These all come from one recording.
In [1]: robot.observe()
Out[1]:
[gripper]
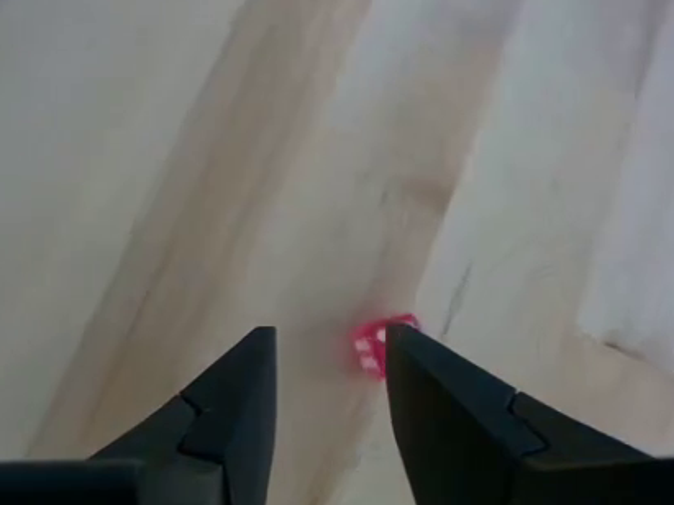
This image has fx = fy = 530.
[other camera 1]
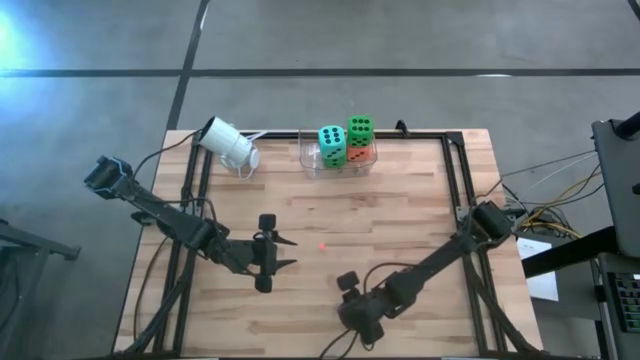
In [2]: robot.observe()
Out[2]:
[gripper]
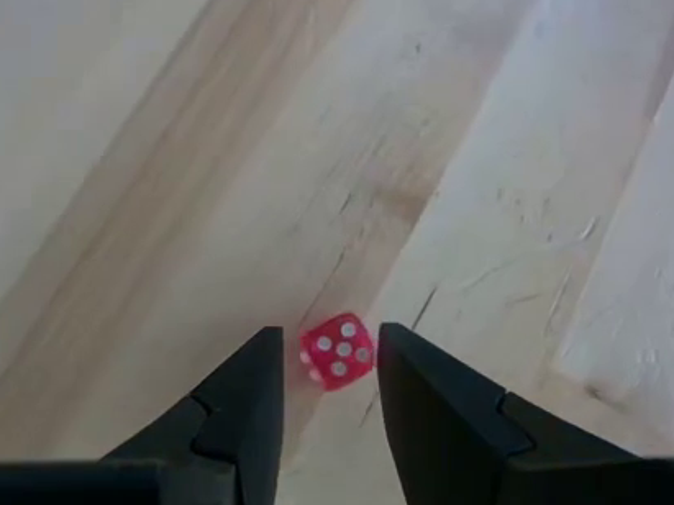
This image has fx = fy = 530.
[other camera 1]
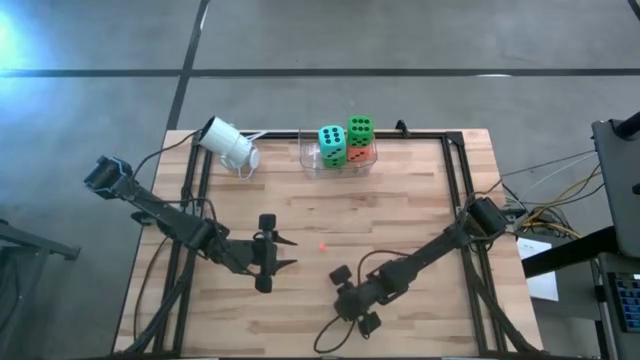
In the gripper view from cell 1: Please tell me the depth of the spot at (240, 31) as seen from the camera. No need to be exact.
I'd say 15 centimeters.
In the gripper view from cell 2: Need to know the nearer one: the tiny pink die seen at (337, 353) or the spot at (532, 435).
It looks like the spot at (532, 435) is nearer.
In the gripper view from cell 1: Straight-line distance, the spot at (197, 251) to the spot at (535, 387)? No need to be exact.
~10 centimeters
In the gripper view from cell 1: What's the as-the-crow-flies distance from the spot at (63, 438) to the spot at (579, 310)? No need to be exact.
Approximately 14 centimeters.
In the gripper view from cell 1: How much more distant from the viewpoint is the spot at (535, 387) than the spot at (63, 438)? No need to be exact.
Depth difference is 3 centimeters.
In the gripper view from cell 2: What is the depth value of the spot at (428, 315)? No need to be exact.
The camera is 13 centimeters from the spot at (428, 315).
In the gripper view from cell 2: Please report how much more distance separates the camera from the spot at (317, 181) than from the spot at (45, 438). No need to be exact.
by 3 centimeters
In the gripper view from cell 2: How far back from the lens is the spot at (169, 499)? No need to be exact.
Estimated at 4 centimeters.
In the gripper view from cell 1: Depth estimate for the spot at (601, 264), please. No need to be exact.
Estimated at 16 centimeters.
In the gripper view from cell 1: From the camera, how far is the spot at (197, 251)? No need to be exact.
Looks like 13 centimeters.
